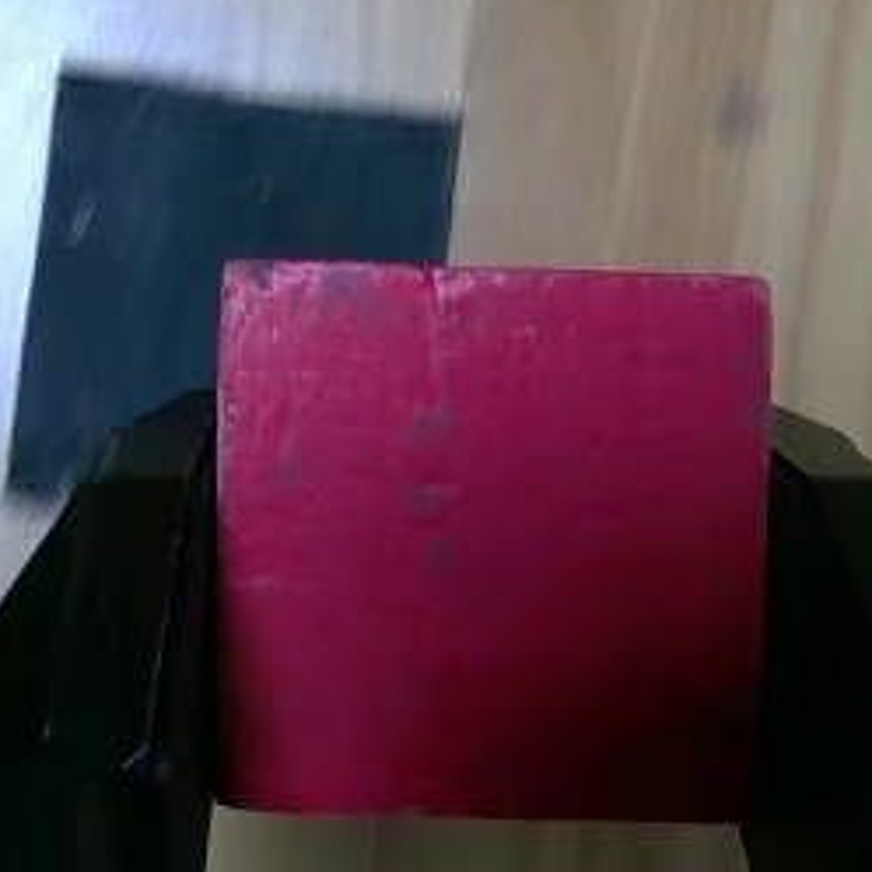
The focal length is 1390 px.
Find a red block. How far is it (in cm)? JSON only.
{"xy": [495, 530], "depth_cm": 9.5}
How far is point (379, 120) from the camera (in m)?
0.169
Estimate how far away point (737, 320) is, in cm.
9.5
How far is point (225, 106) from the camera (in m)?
0.168
